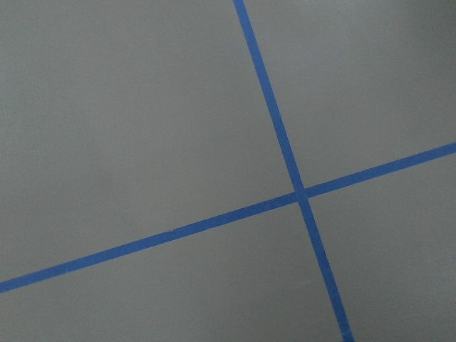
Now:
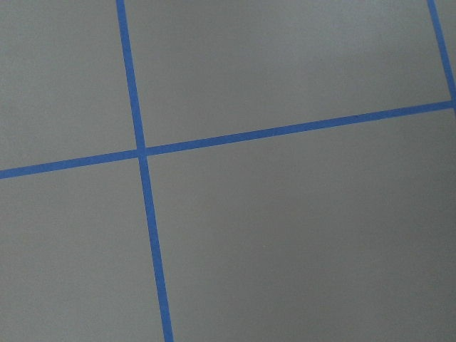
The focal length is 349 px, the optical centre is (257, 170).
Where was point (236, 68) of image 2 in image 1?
[23, 188]
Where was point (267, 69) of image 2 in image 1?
[60, 184]
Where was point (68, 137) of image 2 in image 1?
out of view
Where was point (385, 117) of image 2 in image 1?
[211, 223]
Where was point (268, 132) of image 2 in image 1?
[67, 263]
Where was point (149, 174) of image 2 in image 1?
out of view
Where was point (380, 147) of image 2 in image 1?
[206, 264]
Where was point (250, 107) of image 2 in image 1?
[43, 235]
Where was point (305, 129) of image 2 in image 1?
[111, 253]
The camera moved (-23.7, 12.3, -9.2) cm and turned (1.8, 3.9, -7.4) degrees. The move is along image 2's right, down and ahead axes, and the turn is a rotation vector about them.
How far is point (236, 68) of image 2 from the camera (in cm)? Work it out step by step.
Match in image 1: (23, 188)
Lens distortion: small
With the camera's turn undone = (23, 188) rotated by (-1.8, -3.9, 7.4) degrees = (-14, 167)
Disparity in x = -14 − 236 = -250 px
Pixels from centre = -14 − 257 = -271 px
Depth = (focal length × move right − pixels from centre × move ahead) / disparity = (349 × (-23.7) − (-271) × (-9.2)) / (-250) = (-8271.3 − 2493.2) / (-250) = -10764.5 / (-250) = 43.1 cm
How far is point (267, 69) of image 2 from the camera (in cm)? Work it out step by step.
Match in image 1: (60, 184)
Lens distortion: small
With the camera's turn undone = (60, 184) rotated by (-1.8, -3.9, 7.4) degrees = (26, 168)
Disparity in x = 26 − 267 = -241 px
Pixels from centre = 26 − 257 = -231 px
Depth = (focal length × move right − pixels from centre × move ahead) / disparity = (349 × (-23.7) − (-231) × (-9.2)) / (-241) = (-8271.3 − 2125.2) / (-241) = -10396.5 / (-241) = 43.1 cm
